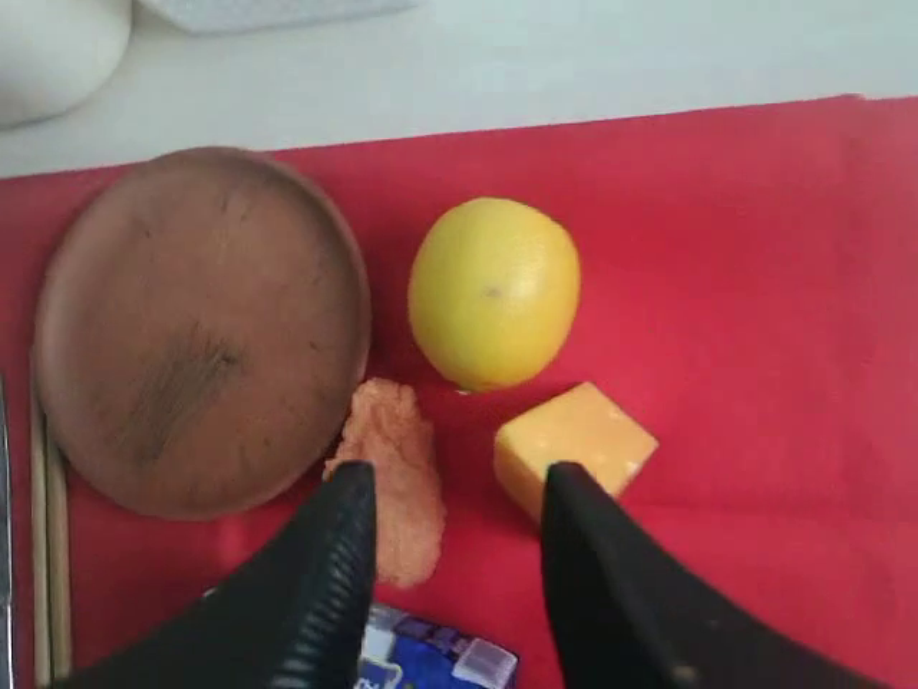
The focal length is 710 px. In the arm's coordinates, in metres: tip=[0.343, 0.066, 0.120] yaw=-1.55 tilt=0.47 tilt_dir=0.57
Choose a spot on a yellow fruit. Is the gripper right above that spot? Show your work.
Yellow fruit: pixel (497, 293)
Going straight down, the gripper lands at: (530, 450)
Gap right in the picture ≈ -0.012 m
Gap up in the picture ≈ 0.045 m
Picture right, in the arm's axes = (cos(yaw), sin(yaw)) = (cos(-1.55), sin(-1.55)) = (0.021, -1.000)
Picture up, in the arm's axes = (-sin(yaw), cos(yaw)) = (1.000, 0.021)
Move = gap right × picture right + gap up × picture up = -0.012 × (0.021, -1.000) + 0.045 × (1.000, 0.021) = (0.045, 0.013) m
Goal = tip + move = (0.343, 0.066) + (0.045, 0.013) = (0.388, 0.079) m
Distance to move = √(0.045² + 0.013²) = 0.047 m
Lined up (within 0.02 m)? 0.047 ≥ 0.02, so no
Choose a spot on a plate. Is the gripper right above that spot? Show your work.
Plate: pixel (194, 330)
Going straight down, the gripper lands at: (530, 450)
Gap right in the picture ≈ -0.145 m
Gap up in the picture ≈ 0.033 m
Picture right, in the arm's axes = (cos(yaw), sin(yaw)) = (cos(-1.55), sin(-1.55)) = (0.021, -1.000)
Picture up, in the arm's axes = (-sin(yaw), cos(yaw)) = (1.000, 0.021)
Move = gap right × picture right + gap up × picture up = -0.145 × (0.021, -1.000) + 0.033 × (1.000, 0.021) = (0.030, 0.146) m
Goal = tip + move = (0.343, 0.066) + (0.030, 0.146) = (0.373, 0.212) m
Distance to move = √(0.030² + 0.146²) = 0.149 m
Lined up (within 0.02 m)? 0.149 ≥ 0.02, so no
